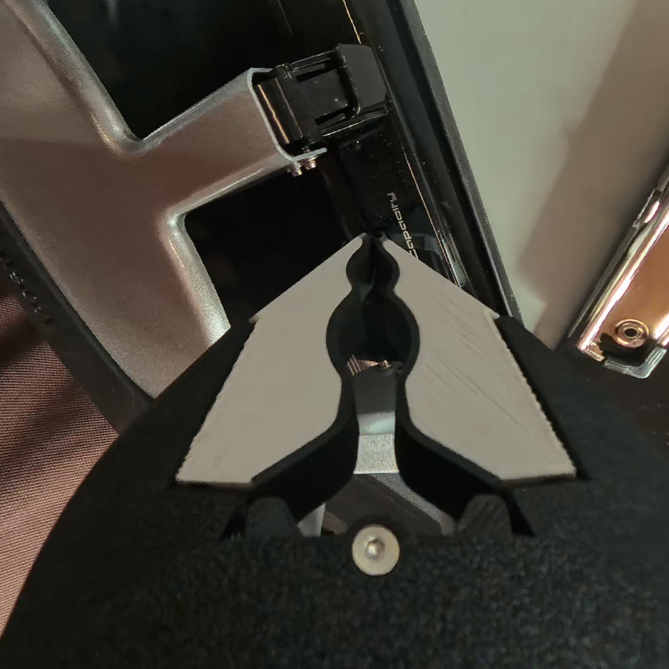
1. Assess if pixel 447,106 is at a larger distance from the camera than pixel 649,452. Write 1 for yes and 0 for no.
1
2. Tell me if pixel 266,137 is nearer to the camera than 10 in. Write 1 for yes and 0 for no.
1
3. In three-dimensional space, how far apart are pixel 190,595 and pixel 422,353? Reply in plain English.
The estimated distance from pixel 422,353 to pixel 190,595 is 2.1 in.
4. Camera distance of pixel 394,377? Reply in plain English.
From the viewpoint of this photo, pixel 394,377 is 6.2 in away.
